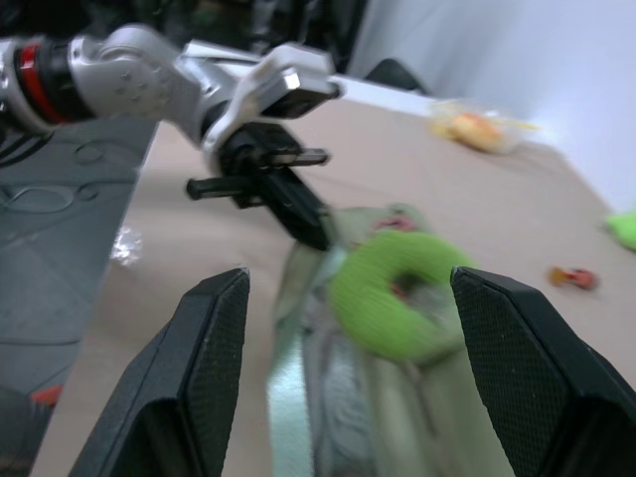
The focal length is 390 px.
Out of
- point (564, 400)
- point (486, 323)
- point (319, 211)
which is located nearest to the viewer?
point (564, 400)

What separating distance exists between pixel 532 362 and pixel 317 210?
192 mm

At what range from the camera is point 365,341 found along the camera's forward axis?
14.7 centimetres

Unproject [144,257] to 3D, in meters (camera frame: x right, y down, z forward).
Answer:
(-0.151, 0.017, 0.350)

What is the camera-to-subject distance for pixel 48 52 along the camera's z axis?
0.870 feet

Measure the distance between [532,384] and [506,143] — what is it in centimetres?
78.2

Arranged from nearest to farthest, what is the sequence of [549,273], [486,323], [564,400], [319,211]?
[564,400]
[486,323]
[319,211]
[549,273]

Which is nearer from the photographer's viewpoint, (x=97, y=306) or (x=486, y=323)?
(x=486, y=323)

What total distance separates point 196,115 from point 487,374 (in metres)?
0.27

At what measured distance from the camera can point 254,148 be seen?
0.837 feet

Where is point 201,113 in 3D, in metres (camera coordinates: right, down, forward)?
(-0.082, -0.092, 0.286)

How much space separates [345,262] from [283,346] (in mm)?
122

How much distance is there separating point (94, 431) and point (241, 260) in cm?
32.1

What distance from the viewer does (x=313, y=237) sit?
252 millimetres

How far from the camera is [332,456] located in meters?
0.23

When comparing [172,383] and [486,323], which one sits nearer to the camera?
[172,383]

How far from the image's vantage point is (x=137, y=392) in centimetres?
6.0

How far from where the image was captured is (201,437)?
65mm

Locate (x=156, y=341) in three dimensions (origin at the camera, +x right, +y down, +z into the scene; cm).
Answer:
(-2.8, 1.8, 6.8)

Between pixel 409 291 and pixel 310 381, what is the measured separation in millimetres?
119

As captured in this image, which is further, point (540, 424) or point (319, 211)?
point (319, 211)

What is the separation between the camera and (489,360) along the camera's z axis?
0.08 meters

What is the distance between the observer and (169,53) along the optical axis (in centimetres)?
27.9
